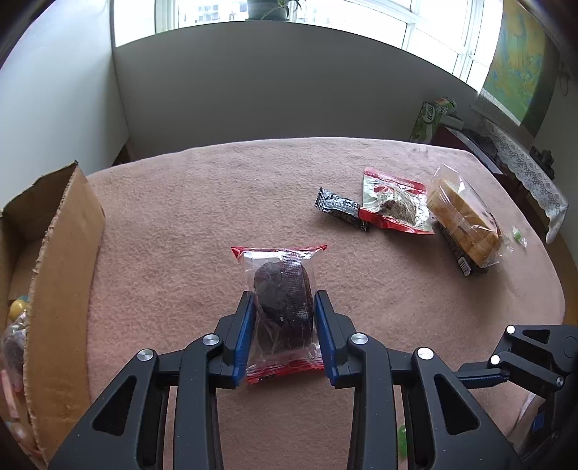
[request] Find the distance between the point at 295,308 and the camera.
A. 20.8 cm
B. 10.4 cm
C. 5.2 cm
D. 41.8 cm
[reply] B
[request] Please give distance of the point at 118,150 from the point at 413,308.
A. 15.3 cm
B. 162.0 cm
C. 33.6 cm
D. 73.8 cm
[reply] D
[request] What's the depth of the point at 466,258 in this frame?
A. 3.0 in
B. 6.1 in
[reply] B
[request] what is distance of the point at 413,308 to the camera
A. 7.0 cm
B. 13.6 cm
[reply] B
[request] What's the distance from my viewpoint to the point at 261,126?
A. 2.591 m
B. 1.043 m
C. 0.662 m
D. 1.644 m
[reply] C
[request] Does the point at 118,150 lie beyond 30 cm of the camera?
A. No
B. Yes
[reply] B
